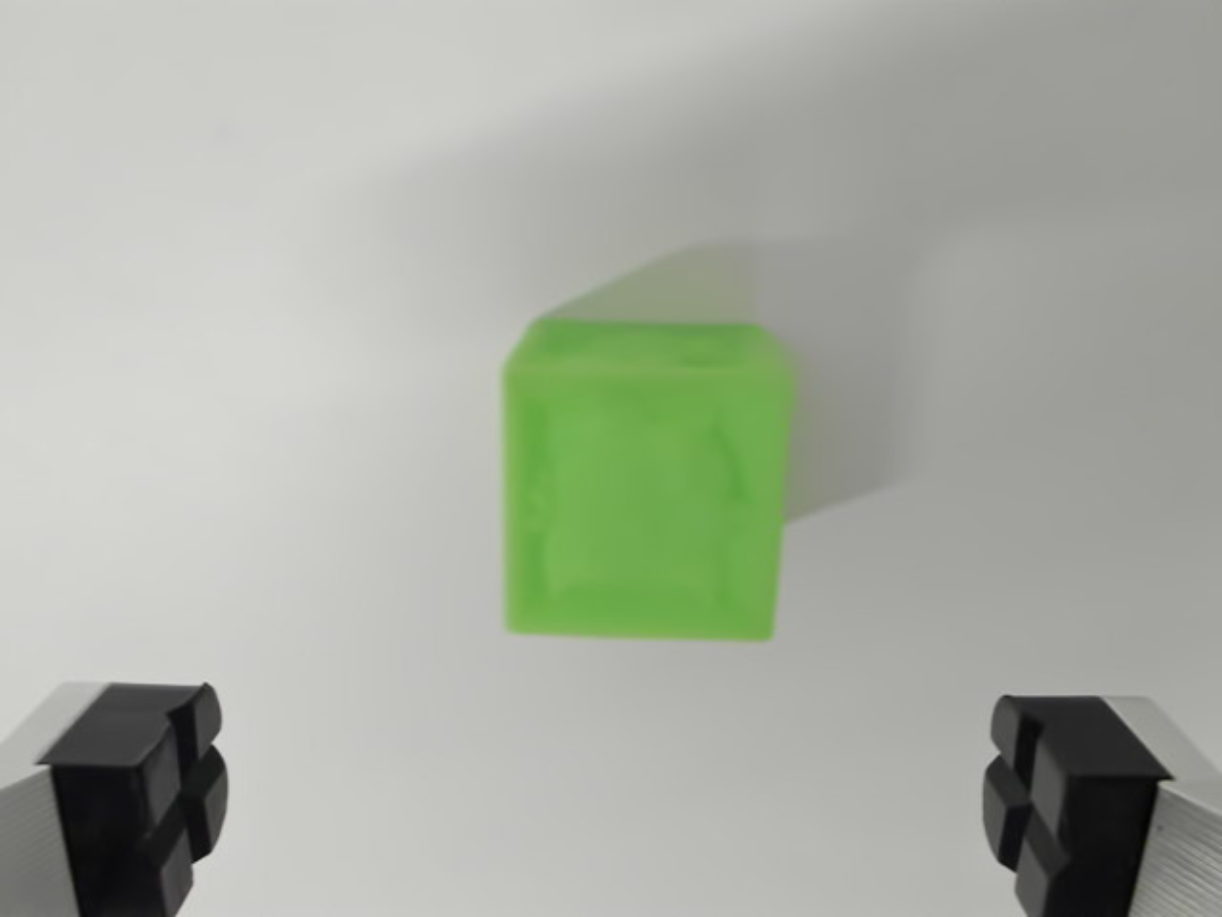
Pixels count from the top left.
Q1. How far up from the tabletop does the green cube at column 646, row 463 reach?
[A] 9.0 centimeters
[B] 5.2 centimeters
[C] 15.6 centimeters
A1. [B]

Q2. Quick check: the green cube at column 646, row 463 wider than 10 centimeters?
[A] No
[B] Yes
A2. [A]

